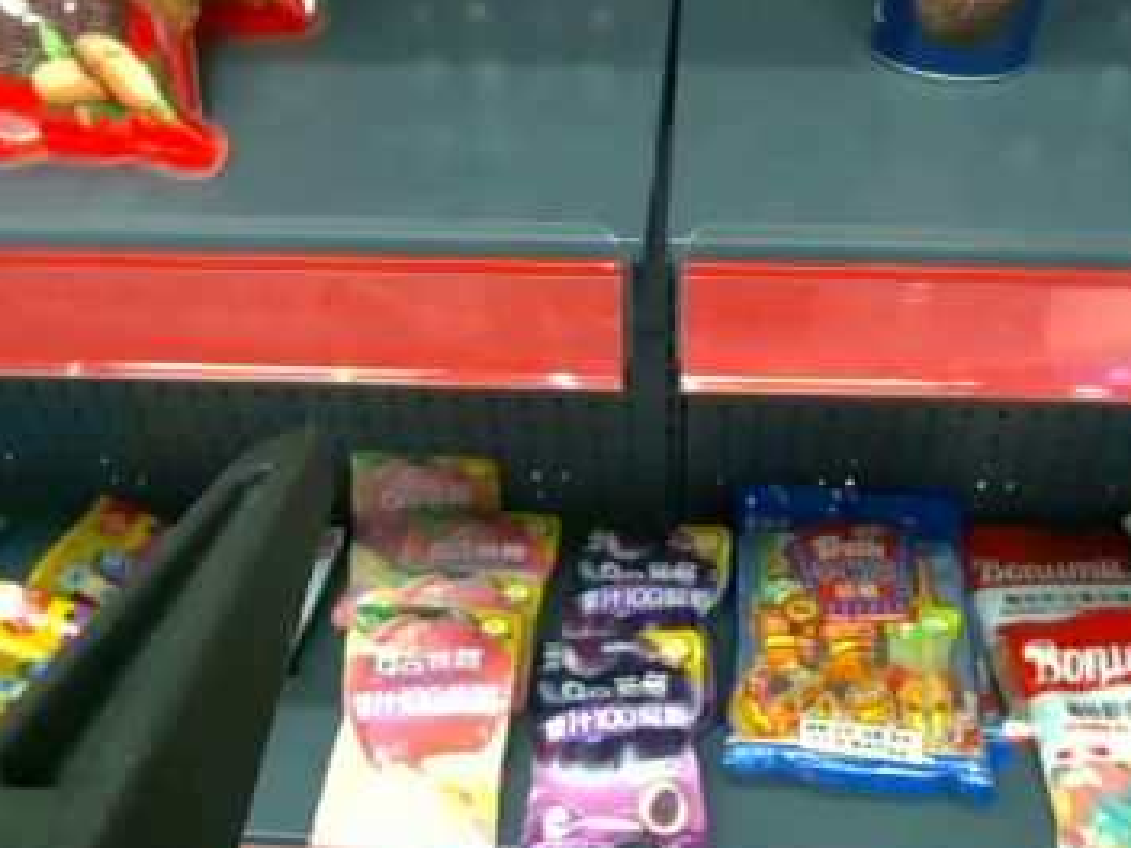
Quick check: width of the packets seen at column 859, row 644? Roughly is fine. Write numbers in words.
Fifteen centimetres
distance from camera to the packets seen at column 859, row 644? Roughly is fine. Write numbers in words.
Sixty-seven centimetres
